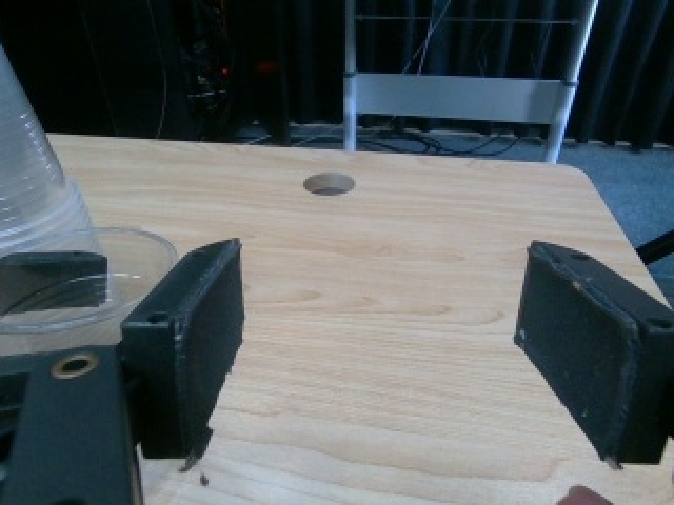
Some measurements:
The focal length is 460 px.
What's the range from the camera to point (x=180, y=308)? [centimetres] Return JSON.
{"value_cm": 8}
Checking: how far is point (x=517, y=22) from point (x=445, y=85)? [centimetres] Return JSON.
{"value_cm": 52}
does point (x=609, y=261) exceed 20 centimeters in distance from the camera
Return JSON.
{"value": true}
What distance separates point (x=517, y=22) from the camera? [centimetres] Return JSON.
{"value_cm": 182}
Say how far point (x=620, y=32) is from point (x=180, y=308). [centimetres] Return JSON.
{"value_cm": 221}
